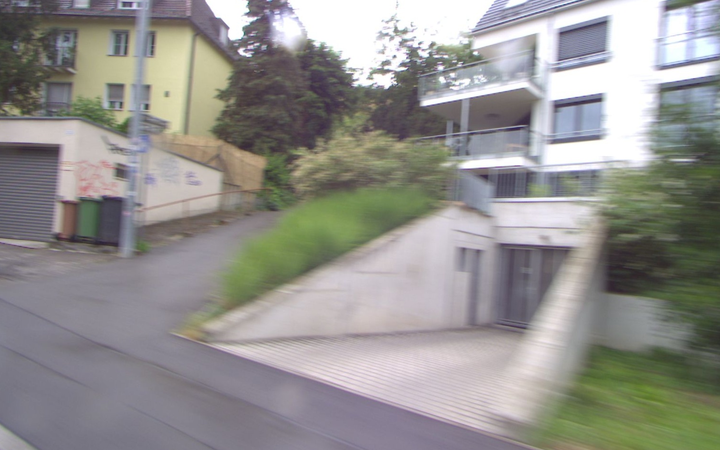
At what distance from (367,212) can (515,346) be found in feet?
13.6

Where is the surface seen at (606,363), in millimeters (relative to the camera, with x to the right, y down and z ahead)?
(3476, 1870, 6374)

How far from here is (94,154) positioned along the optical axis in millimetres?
12087

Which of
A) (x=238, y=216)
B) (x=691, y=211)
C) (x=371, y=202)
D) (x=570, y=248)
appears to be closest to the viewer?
(x=691, y=211)

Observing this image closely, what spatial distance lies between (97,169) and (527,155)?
14.4 m

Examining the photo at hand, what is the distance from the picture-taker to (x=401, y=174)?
38.7 ft

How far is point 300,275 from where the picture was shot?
7.24m

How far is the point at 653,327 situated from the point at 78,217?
11604 mm

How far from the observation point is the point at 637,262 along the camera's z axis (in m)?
7.73

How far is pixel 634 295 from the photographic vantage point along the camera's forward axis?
25.8 feet

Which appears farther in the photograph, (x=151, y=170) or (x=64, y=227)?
(x=151, y=170)

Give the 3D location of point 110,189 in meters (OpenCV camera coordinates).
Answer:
(-6.47, -0.88, 12.63)

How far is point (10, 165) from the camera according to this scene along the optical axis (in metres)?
12.5

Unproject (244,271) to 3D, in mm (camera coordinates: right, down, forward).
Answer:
(-1607, 627, 6649)

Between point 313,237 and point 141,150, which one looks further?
point 141,150

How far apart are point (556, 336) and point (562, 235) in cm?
833

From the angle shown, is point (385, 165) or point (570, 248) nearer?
point (385, 165)

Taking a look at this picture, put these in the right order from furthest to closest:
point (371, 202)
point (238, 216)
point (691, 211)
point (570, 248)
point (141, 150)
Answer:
point (238, 216) > point (570, 248) > point (141, 150) > point (371, 202) > point (691, 211)

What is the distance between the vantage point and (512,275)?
1353cm

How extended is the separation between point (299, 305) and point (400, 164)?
217 inches

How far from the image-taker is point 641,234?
7234mm

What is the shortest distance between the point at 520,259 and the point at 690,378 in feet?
25.4

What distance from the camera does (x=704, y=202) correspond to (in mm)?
5980
